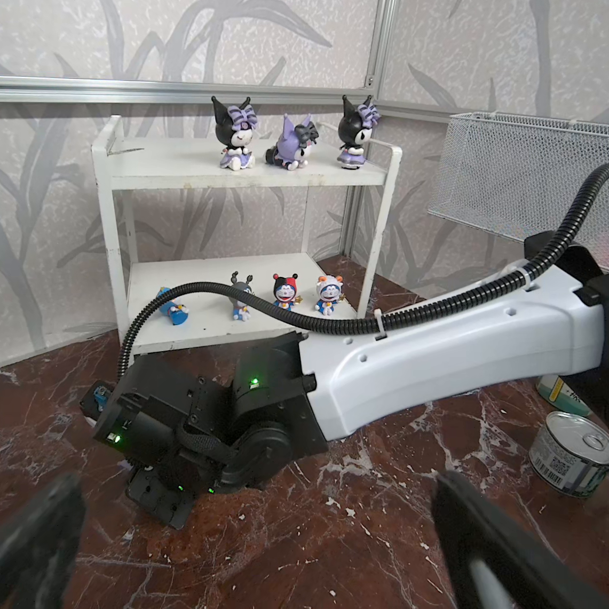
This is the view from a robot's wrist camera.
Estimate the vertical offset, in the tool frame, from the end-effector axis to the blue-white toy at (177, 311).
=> The gripper should go 12.5 centimetres down.
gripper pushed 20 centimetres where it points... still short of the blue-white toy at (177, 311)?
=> Yes.
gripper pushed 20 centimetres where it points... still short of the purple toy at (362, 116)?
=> Yes.
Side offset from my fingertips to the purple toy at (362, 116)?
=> Maybe 10.5 centimetres to the right.
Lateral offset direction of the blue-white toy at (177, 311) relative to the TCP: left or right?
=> I'd say left.
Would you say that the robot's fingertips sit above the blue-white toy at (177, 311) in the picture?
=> No.
